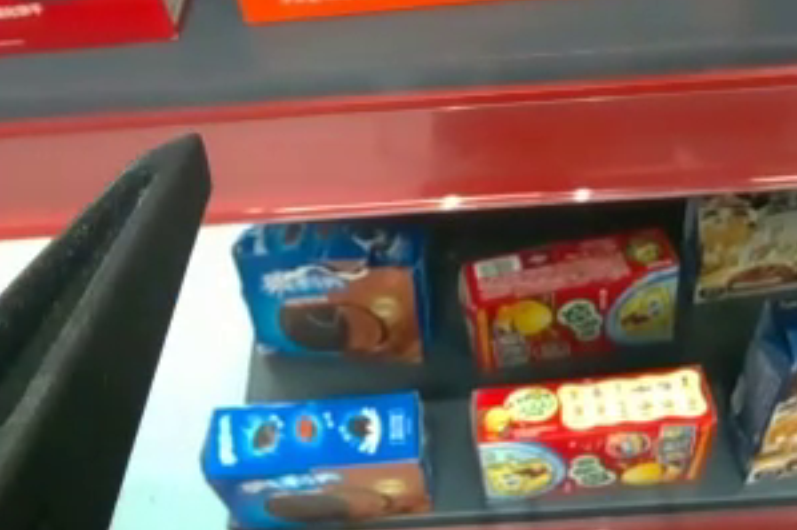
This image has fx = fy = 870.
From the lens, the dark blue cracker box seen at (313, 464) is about 50.1 cm away.
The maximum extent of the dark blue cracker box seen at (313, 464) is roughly 12.8 cm.
